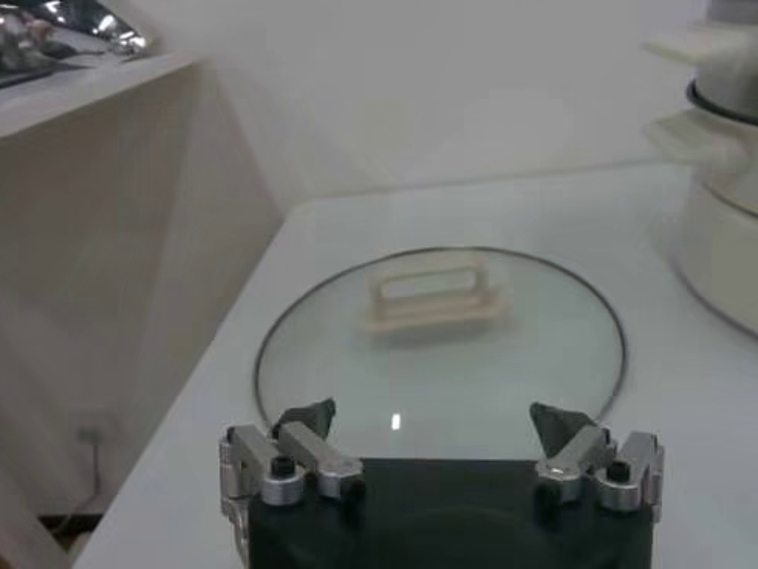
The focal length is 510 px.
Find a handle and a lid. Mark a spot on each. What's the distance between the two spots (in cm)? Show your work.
Handle: pixel (729, 48), depth: about 27.7 cm
Lid: pixel (443, 336), depth: about 39.8 cm
Difference across the image: about 22.7 cm
Depth difference = 39.8 - 27.7 = 12.1 cm
Distance = sqrt(difference across the image^2 + depth difference^2) = sqrt(22.7^2 + 12.1^2) = 25.7 cm
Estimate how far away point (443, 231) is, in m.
0.552
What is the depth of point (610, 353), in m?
0.357
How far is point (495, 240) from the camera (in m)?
0.518
